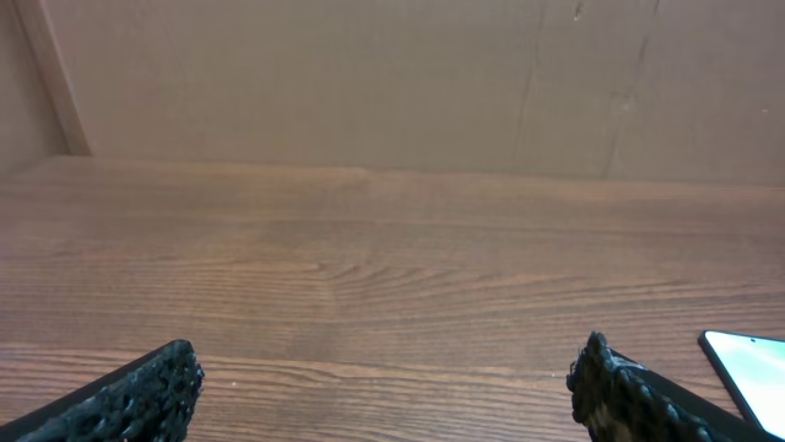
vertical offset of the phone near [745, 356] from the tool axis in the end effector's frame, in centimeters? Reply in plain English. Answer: You'd move 15.6 cm down.
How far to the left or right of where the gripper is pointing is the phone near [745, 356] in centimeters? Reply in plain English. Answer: Roughly 27.3 cm to the right.
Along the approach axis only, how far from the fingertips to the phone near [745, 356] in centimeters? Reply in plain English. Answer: 15.8 cm along the approach axis.
